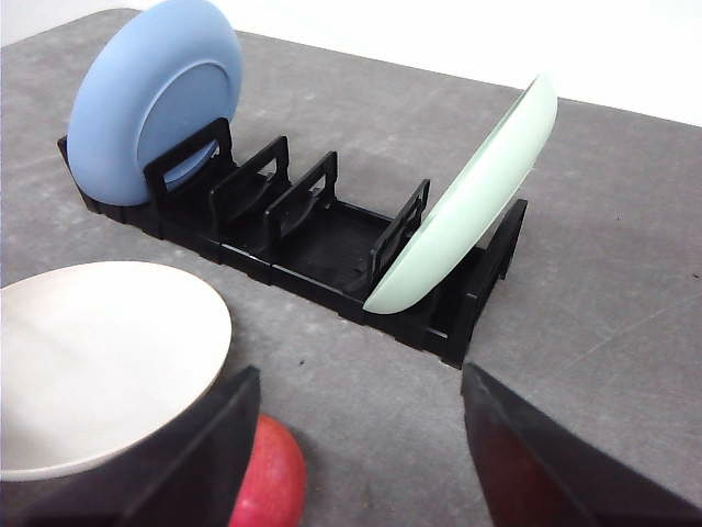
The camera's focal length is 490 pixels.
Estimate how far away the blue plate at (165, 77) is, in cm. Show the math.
True size ~ 17.7 cm
Edges: (73, 175), (228, 22)
Apparent size = sqrt((228 - 73)**2 + (175 - 22)**2) = 218 px
Depth = focal length * true size / apparent size = 490 * 17.7 / 218 = 39.8 cm
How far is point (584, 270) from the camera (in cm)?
43.9
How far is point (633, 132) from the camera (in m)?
0.60
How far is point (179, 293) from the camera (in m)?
0.40
